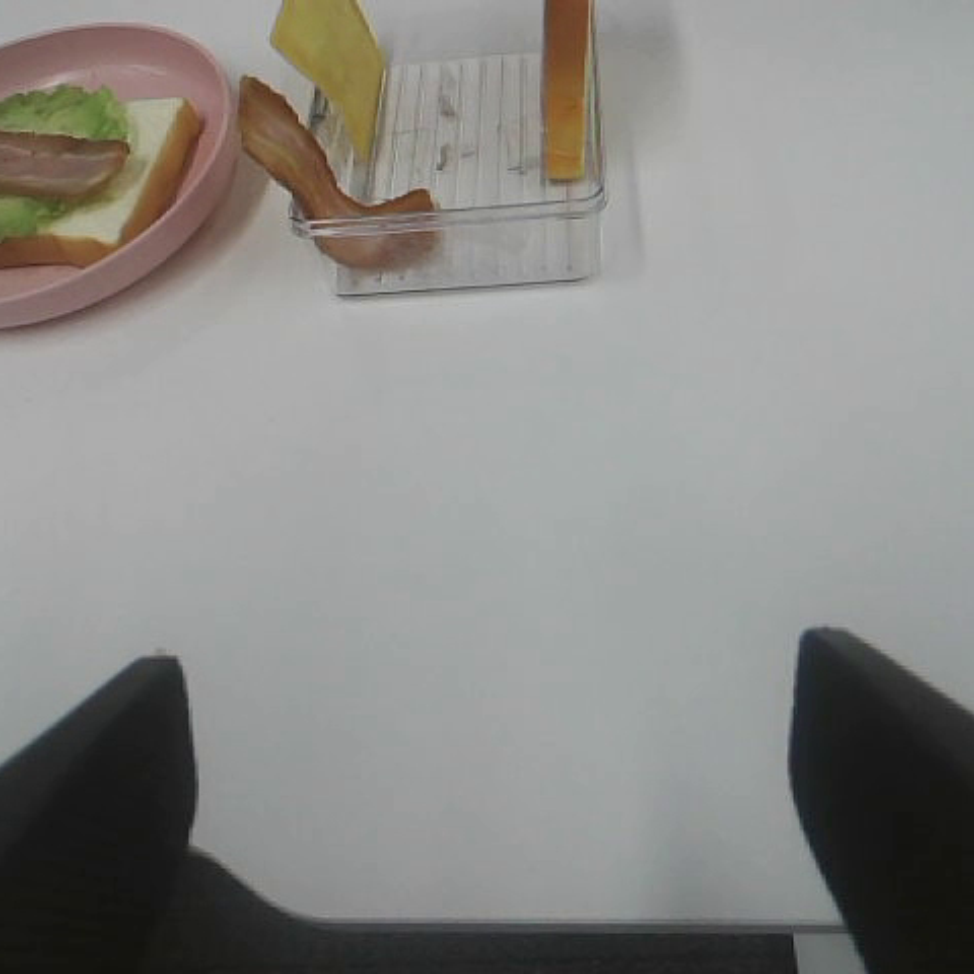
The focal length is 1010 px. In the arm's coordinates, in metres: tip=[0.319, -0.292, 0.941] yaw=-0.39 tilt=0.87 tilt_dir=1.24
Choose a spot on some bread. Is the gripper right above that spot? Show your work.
Bread: pixel (134, 201)
Where the gripper would land: (510, 892)
Offset right in the image ≈ -0.170 m
Offset up in the image ≈ 0.303 m
Image right, in the arm's axes = (cos(yaw), sin(yaw)) = (cos(-0.39), sin(-0.39)) = (0.925, -0.380)
Image up, in the arm's axes = (-sin(yaw), cos(yaw)) = (0.380, 0.925)
Move = offset right × image right + offset up × image up = -0.170 × (0.925, -0.380) + 0.303 × (0.380, 0.925) = (-0.042, 0.345) m
Target = tip + move = (0.319, -0.292) + (-0.042, 0.345) = (0.277, 0.053) m
Length of the move = √((-0.042)² + 0.345²) = 0.348 m
Lined up (within 0.02 m)? 0.348 ≥ 0.02, so no
